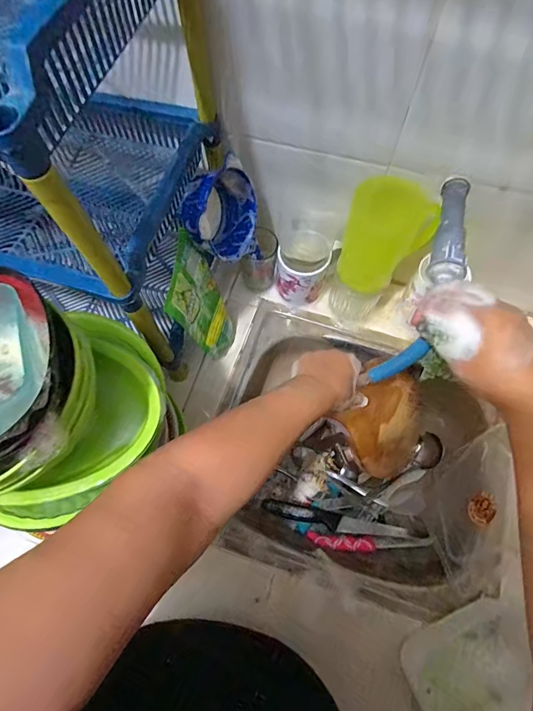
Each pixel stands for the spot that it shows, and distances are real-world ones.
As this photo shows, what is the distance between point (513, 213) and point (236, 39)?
377mm

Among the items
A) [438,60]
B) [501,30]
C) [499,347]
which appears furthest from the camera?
[438,60]

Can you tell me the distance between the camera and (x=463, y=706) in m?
0.422

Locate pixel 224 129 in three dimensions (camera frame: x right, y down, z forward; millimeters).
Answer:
(-53, -283, 471)

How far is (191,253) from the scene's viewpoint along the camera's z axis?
0.477 metres

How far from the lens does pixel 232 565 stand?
48.7 cm

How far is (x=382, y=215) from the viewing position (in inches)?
19.14

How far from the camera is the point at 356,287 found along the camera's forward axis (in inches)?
21.71

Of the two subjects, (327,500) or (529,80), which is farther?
(327,500)

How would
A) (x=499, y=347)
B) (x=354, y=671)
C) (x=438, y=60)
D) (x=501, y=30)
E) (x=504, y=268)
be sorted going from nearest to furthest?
(x=499, y=347), (x=501, y=30), (x=438, y=60), (x=354, y=671), (x=504, y=268)

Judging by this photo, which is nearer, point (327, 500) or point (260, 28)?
point (260, 28)

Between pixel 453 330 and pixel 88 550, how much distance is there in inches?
12.29

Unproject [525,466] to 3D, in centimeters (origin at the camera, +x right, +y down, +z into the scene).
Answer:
(19.0, 8.1, 26.6)

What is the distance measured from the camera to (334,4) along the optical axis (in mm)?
338

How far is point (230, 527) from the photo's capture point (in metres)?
0.521

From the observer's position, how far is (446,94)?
0.372 m

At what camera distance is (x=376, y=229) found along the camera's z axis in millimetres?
497

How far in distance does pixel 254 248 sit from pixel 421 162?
24.2 centimetres

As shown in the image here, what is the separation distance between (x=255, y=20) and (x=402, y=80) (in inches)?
6.09

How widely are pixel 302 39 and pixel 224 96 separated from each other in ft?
0.355

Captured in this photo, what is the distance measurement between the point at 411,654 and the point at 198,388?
447 mm

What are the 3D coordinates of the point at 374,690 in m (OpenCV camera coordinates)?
(0.130, 0.400, 0.431)

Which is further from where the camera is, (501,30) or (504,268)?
(504,268)
